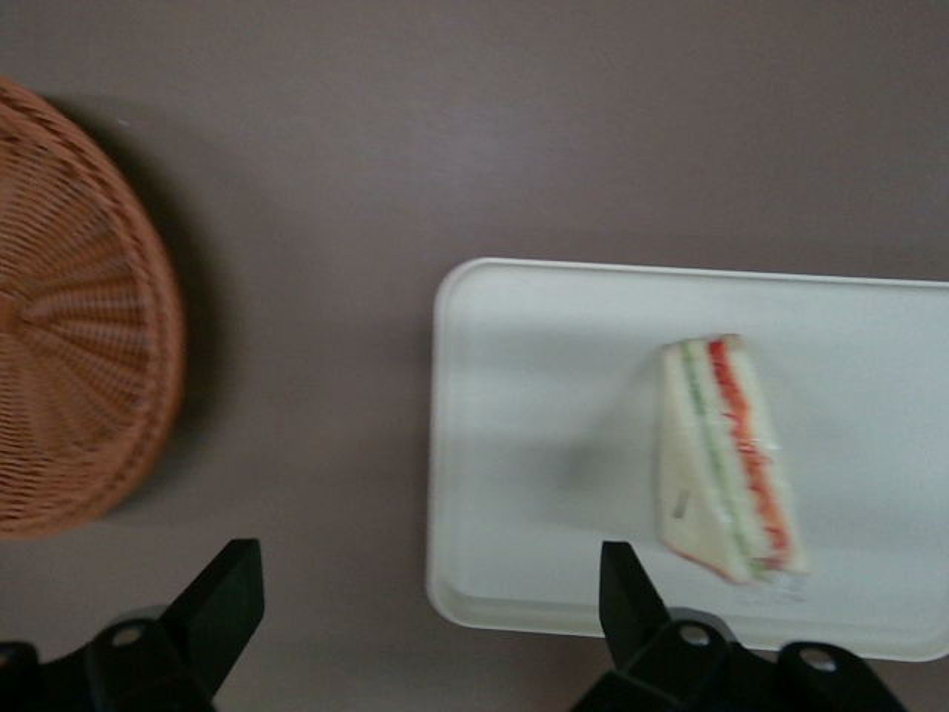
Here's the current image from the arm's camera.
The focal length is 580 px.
To point right at the basket at (74, 371), I need to shift 262mm to the left and 9mm up.
The gap between the jaw tips and the cream tray at (534, 444) is about 238mm.
Moving straight along its axis, the tool tip reaches the level of the sandwich at (730, 459) after 150mm.
In the left-right direction, the sandwich at (730, 459) is displaced from the claw by 152mm to the right.
